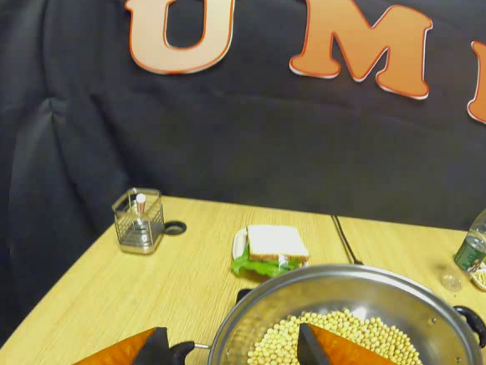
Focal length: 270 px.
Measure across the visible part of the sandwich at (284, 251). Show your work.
True span ≈ 12.3 cm
Opposite edges: (242, 251), (308, 251)
Apparent span = 308 - 242 = 66 px
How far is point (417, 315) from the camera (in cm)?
25.5
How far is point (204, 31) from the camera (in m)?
0.496
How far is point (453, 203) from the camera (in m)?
0.564
